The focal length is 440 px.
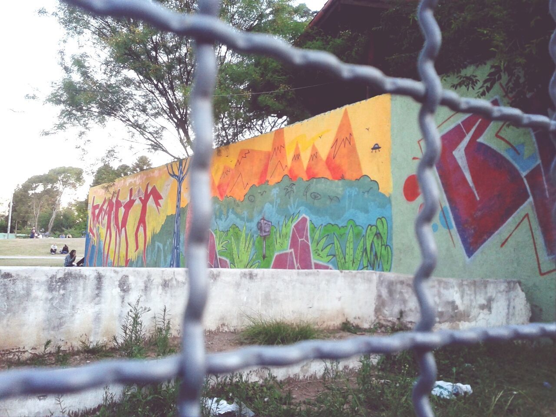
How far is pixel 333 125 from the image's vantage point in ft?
22.3

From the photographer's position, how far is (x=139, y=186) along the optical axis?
11812mm

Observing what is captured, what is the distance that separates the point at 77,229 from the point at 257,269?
4136cm

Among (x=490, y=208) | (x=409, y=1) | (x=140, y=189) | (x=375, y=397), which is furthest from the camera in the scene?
(x=140, y=189)

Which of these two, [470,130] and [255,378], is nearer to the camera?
[255,378]

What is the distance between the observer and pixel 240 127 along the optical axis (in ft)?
33.7

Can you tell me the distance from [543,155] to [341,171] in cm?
271

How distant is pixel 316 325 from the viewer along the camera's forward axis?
405 centimetres

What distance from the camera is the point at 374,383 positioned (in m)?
3.05

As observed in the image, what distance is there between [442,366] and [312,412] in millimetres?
1251

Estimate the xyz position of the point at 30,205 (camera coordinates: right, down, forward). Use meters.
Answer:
(-24.24, -0.32, 43.59)

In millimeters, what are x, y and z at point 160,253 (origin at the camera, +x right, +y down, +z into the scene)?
(-2777, 1073, 10516)

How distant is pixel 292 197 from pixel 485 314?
4.01 m

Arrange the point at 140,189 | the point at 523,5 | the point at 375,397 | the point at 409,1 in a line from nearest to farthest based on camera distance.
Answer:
the point at 375,397, the point at 523,5, the point at 409,1, the point at 140,189

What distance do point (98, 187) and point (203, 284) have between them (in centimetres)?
1496

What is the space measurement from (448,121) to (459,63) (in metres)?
0.68

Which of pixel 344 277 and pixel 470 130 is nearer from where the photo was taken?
pixel 344 277

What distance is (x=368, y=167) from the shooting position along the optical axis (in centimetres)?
619

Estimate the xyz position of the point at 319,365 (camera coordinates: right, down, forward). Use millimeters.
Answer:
(319, 1217, 3457)

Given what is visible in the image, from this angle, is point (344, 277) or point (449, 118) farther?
point (449, 118)

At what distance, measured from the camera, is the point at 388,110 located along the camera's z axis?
19.9 ft

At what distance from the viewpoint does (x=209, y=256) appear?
29.7ft

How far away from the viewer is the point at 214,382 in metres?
2.95
